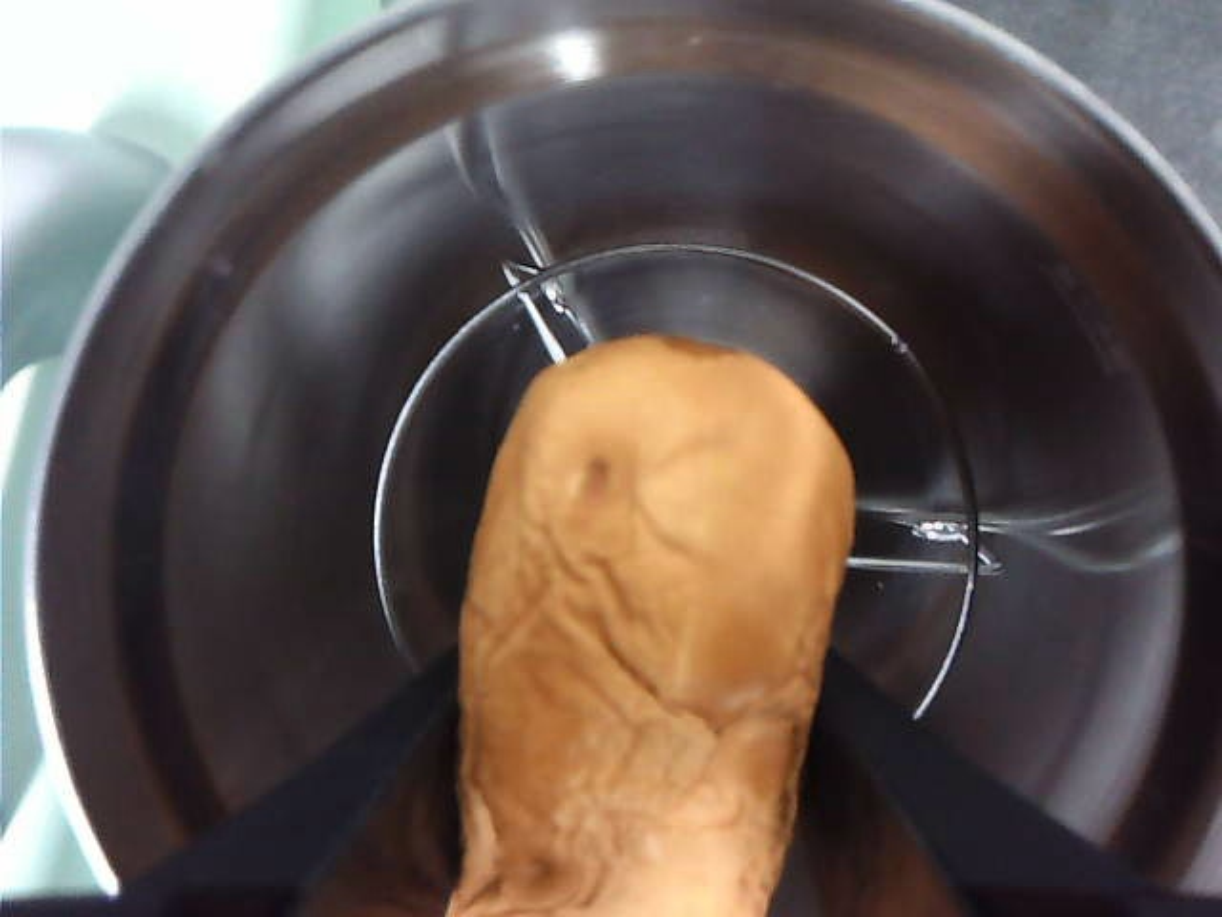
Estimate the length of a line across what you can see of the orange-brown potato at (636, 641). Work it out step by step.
Physical size: about 4.1 cm
Edges: (462, 609), (822, 675)
Size in pixels = sqrt((822 - 462)^2 + (675 - 609)^2) = 366 px
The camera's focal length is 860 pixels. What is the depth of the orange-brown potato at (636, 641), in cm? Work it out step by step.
Distance = focal length * physical size / size in pixels = 860 * 4.1 / 366 = 9.6 cm
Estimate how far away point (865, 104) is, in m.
0.114
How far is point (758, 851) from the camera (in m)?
0.091
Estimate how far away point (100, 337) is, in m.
0.101
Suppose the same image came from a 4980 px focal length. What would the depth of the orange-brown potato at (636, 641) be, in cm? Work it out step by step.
Distance = focal length * physical size / size in pixels = 4980 * 4.1 / 366 = 55.8 cm
